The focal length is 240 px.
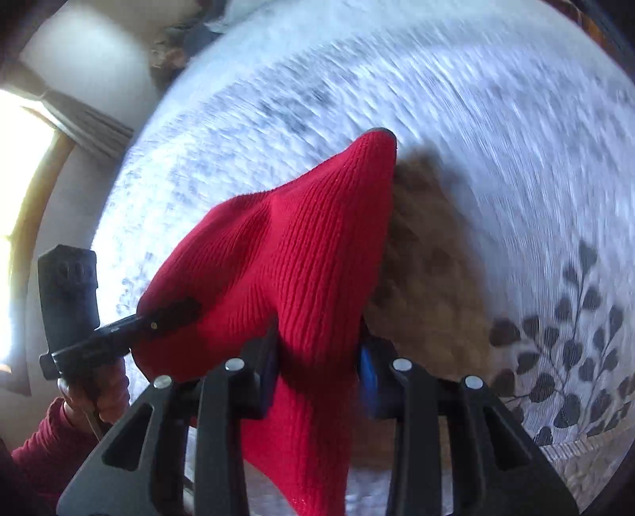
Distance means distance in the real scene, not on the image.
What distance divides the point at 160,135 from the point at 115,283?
497 mm

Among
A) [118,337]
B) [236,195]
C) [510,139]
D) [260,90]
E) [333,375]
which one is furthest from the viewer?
[260,90]

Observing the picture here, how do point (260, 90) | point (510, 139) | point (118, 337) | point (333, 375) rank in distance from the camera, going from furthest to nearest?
point (260, 90)
point (510, 139)
point (118, 337)
point (333, 375)

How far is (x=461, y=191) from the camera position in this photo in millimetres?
169

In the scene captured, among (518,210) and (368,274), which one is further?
(518,210)

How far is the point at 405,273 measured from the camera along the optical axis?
0.567ft

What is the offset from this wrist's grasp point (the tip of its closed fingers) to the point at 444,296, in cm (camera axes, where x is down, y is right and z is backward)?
(-1.2, 8.7, -2.5)

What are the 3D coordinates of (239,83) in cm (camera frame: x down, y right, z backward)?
(-44.0, -19.5, -46.4)

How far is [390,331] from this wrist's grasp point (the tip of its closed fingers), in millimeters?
63

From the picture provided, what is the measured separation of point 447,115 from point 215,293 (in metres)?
0.28

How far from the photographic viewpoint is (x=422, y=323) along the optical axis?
155mm

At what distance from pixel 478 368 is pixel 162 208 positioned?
54.7cm

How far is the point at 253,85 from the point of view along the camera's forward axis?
1.408 feet

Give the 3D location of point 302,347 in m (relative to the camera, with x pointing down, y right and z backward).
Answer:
(0.035, -0.006, -0.095)

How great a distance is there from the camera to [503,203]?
14.8 centimetres

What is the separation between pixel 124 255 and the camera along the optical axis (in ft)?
1.44

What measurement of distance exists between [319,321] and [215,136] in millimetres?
475

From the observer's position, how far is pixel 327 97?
30.3 cm

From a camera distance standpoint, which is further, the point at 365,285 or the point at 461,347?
the point at 461,347

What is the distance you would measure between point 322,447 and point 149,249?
462 millimetres

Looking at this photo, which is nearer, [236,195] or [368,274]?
[368,274]

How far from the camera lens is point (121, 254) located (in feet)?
1.47

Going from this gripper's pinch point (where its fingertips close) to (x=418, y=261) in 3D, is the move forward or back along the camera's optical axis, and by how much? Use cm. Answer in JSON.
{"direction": "forward", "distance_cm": 4.2}

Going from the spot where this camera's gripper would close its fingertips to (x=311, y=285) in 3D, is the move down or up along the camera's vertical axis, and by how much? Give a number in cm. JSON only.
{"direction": "up", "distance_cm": 2.6}

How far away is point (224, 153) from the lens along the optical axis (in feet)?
1.25

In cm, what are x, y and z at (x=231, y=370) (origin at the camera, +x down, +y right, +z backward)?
(3.7, -3.0, -7.3)

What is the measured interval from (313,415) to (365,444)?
0.10m
